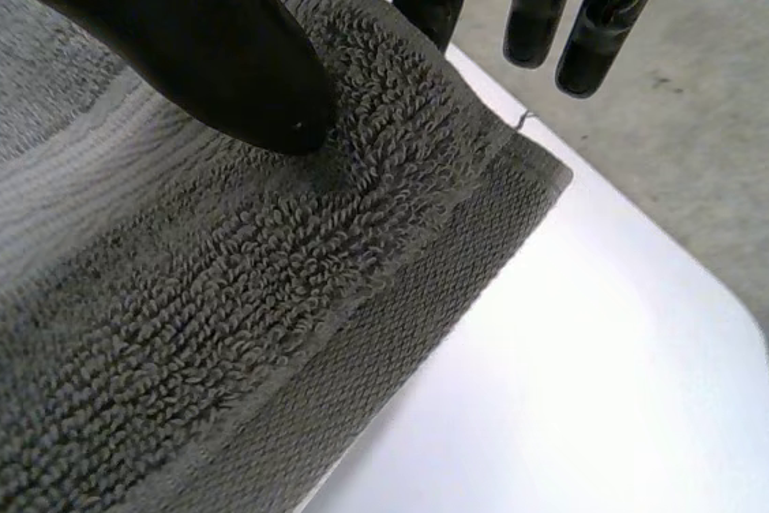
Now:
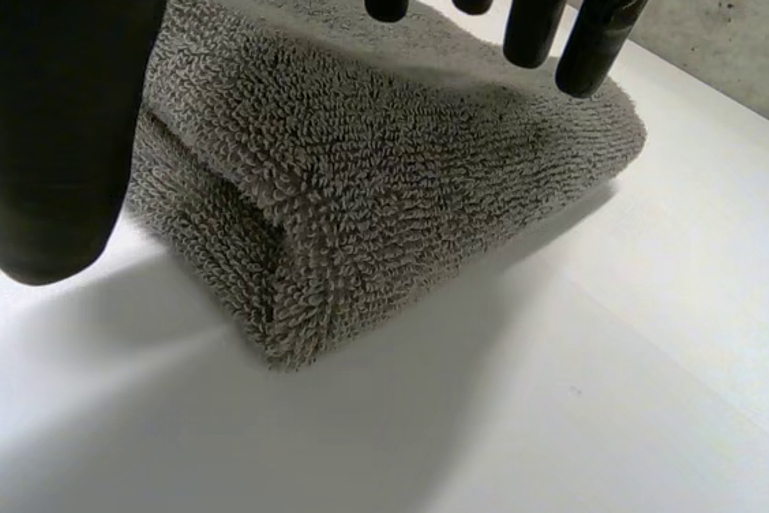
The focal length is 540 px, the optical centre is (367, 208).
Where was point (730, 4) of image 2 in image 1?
out of view
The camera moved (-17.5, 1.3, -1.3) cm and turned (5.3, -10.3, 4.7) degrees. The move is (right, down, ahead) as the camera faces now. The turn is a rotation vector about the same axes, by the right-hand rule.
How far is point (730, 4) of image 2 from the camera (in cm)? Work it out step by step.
Match in image 1: out of view, so can't triangulate
Estimated depth ≈ 57.5 cm
